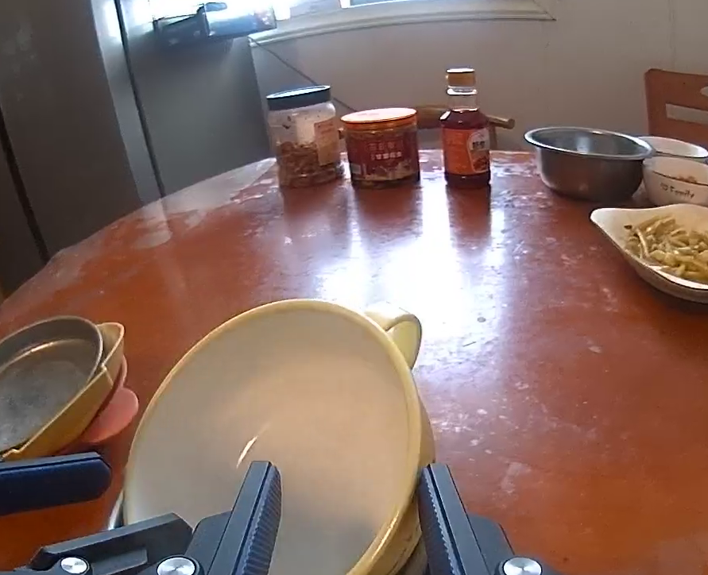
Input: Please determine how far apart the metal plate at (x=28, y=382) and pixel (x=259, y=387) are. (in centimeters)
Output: approx 23.8cm
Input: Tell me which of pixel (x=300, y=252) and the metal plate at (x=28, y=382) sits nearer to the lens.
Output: The metal plate at (x=28, y=382) is in front.
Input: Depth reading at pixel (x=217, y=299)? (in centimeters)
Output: About 43.0cm from the camera.
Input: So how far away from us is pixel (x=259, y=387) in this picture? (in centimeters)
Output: Roughly 17.9cm.
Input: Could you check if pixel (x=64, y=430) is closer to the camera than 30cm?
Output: Yes.
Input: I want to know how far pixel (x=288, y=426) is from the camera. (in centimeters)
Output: Close to 17.0cm.
